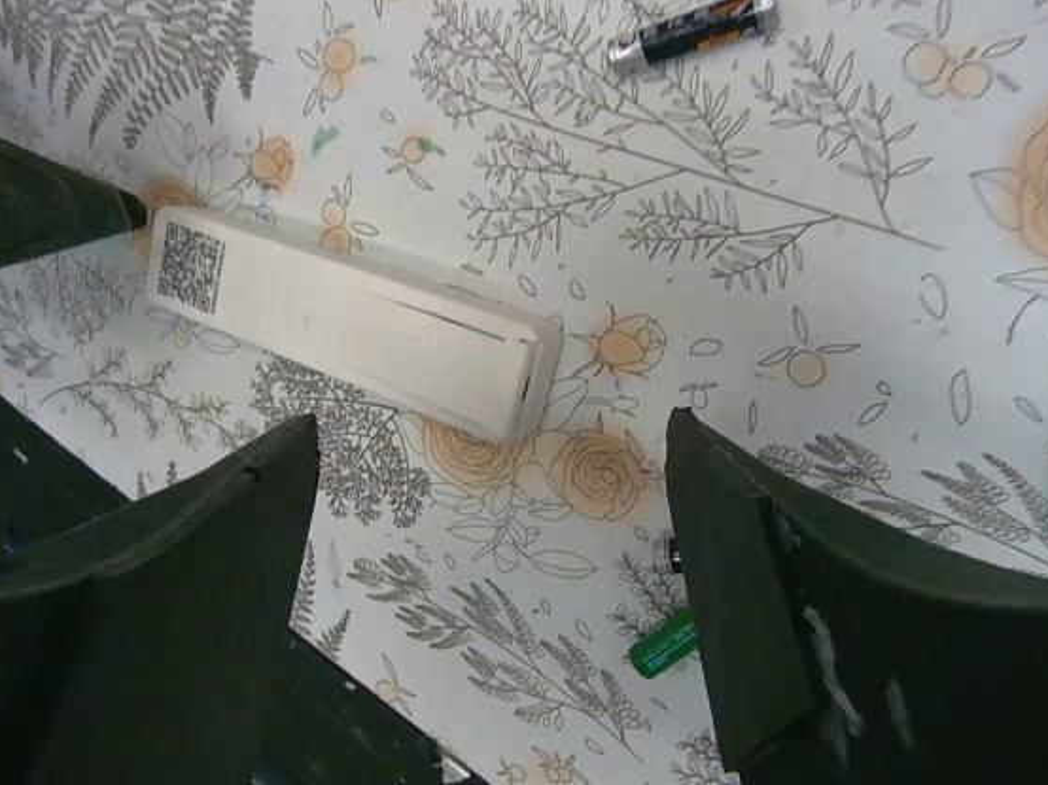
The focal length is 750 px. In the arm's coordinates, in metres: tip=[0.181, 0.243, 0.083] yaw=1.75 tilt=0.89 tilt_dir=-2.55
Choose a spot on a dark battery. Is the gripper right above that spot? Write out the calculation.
Dark battery: at (738, 17)
Where the gripper would land: (606, 389)
Offset right in the picture: about 0.037 m
Offset up in the picture: about 0.095 m
Picture right, in the arm's axes = (cos(yaw), sin(yaw)) = (cos(1.75), sin(1.75)) = (-0.178, 0.984)
Picture up, in the arm's axes = (-sin(yaw), cos(yaw)) = (-0.984, -0.178)
Move = offset right * picture right + offset up * picture up = 0.037 * (-0.178, 0.984) + 0.095 * (-0.984, -0.178) = (-0.100, 0.019) m
Target = tip + move = (0.181, 0.243) + (-0.100, 0.019) = (0.081, 0.262) m
Length of the move = sqrt((-0.100)^2 + 0.019^2) = 0.102 m
Lined up (within 0.02 m)? 0.102 >= 0.02, so no
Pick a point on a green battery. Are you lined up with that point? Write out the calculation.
Green battery: at (672, 642)
Where the gripper would land: (606, 389)
Offset right in the picture: about 0.022 m
Offset up in the picture: about -0.067 m
Picture right, in the arm's axes = (cos(yaw), sin(yaw)) = (cos(1.75), sin(1.75)) = (-0.178, 0.984)
Picture up, in the arm's axes = (-sin(yaw), cos(yaw)) = (-0.984, -0.178)
Move = offset right * picture right + offset up * picture up = 0.022 * (-0.178, 0.984) + (-0.067) * (-0.984, -0.178) = (0.062, 0.034) m
Target = tip + move = (0.181, 0.243) + (0.062, 0.034) = (0.243, 0.277) m
Length of the move = sqrt(0.062^2 + 0.034^2) = 0.071 m
Lined up (within 0.02 m)? 0.071 >= 0.02, so no
